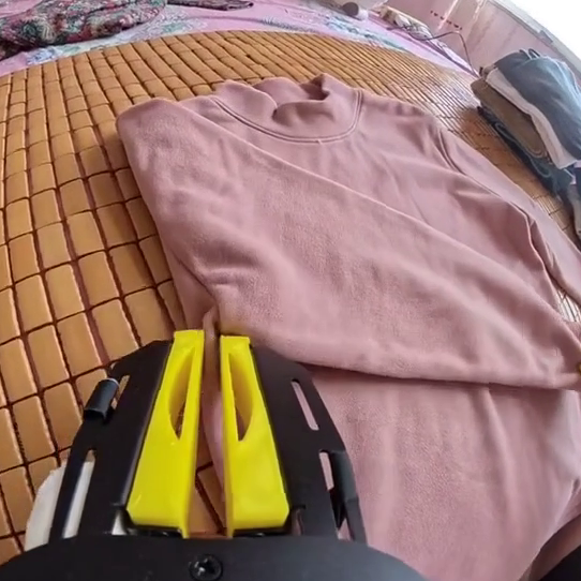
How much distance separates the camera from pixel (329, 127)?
The depth is 275 mm.
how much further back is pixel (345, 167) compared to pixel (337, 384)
Around 80 mm, I think.
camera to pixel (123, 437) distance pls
Approximately 64 mm.
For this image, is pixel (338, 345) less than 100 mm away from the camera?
nope
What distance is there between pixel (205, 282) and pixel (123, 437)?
Somewhere around 110 mm.
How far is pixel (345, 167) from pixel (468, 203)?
Somewhere around 152 mm.
